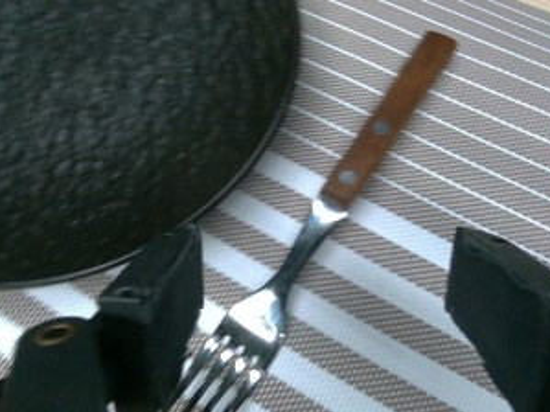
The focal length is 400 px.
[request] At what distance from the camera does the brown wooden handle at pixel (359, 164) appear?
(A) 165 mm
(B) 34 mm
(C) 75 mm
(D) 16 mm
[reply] (A)
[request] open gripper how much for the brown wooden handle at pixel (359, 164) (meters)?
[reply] 0.013 m
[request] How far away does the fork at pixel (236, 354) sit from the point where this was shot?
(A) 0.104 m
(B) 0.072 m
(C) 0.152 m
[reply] (C)
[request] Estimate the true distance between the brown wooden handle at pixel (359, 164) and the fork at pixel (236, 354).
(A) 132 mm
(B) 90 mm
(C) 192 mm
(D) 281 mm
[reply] (B)
